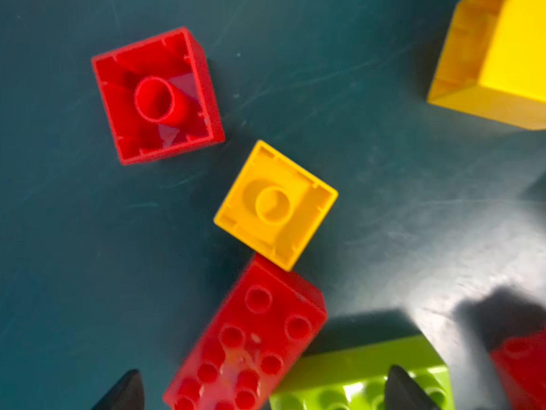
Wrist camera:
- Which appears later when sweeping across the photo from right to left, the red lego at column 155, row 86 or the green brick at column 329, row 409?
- The red lego
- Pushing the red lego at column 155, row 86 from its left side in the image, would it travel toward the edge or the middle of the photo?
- The middle
